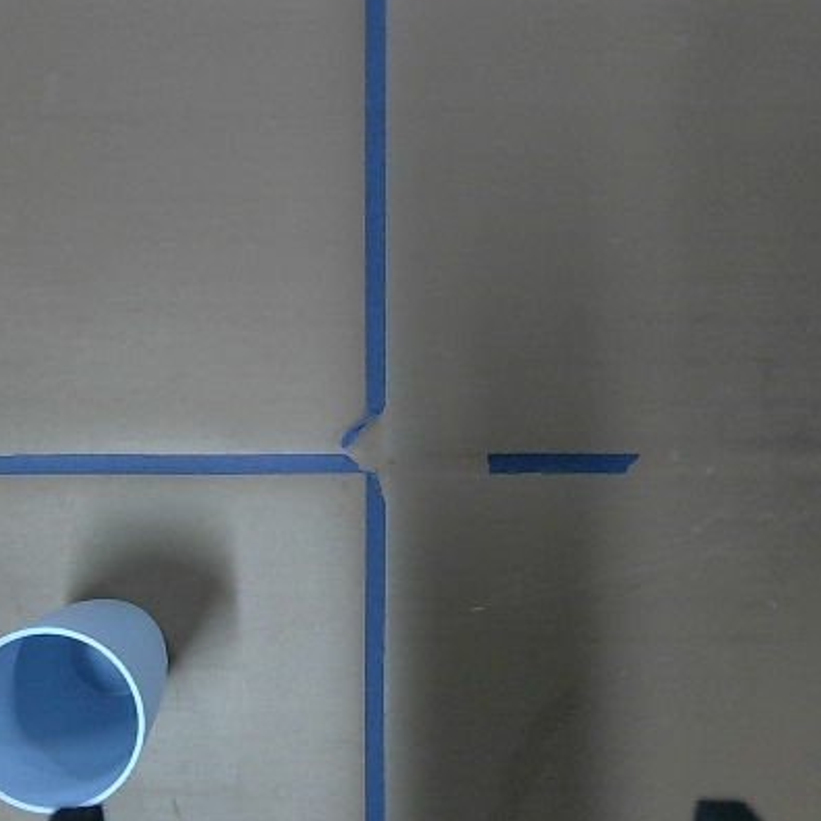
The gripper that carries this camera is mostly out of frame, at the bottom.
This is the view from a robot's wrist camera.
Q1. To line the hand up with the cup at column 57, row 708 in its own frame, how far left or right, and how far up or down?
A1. left 14.6 cm, down 9.2 cm

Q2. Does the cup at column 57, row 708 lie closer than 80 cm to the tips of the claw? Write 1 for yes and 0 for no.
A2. 1

